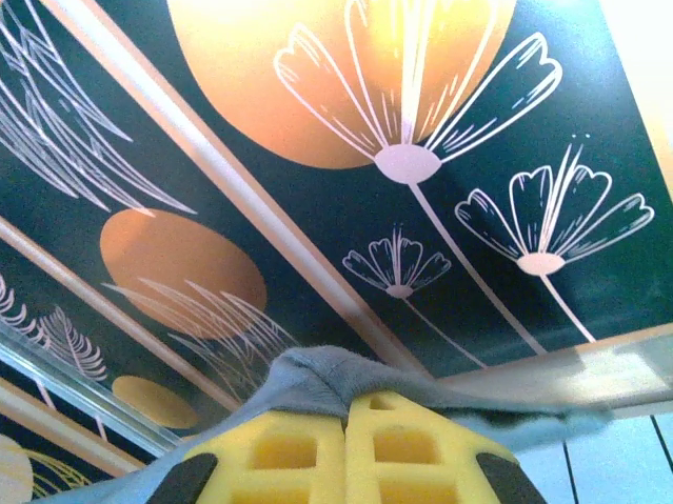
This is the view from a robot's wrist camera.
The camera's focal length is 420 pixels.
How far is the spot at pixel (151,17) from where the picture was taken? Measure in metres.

0.34m

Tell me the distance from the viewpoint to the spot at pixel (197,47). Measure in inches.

14in

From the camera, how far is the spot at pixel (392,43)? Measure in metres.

0.31m

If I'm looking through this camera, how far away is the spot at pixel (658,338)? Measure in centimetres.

44cm

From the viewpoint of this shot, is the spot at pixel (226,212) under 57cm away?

yes

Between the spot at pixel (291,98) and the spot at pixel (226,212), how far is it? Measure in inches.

6in

